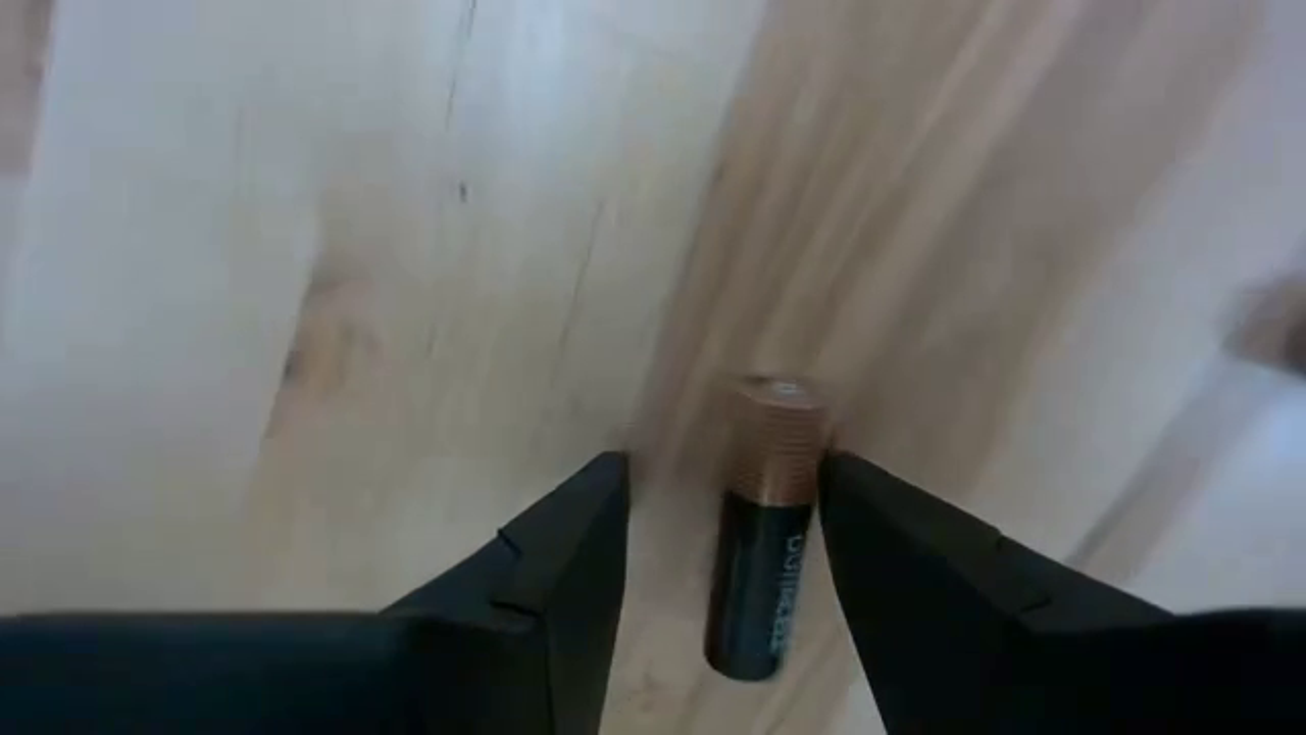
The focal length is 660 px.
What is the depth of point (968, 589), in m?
0.063
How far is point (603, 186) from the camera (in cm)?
10.0
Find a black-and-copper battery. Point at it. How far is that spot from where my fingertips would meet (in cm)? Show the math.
Where the fingertips would meet: at (720, 491), depth ~ 11.0 cm
Black-and-copper battery: at (778, 446), depth ~ 10.4 cm
Ahead = object depth - fingertip depth = 10.4 - 11.0 = -0.6 cm
Right of the fingertips ~ 0.9 cm
Down from the fingertips ~ -0.8 cm
Total distance = sqrt(ahead**2 + right**2 + down**2) = sqrt((-0.6)**2 + 0.9**2 + (-0.8)**2) = 1.3 cm
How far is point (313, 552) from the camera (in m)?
0.123
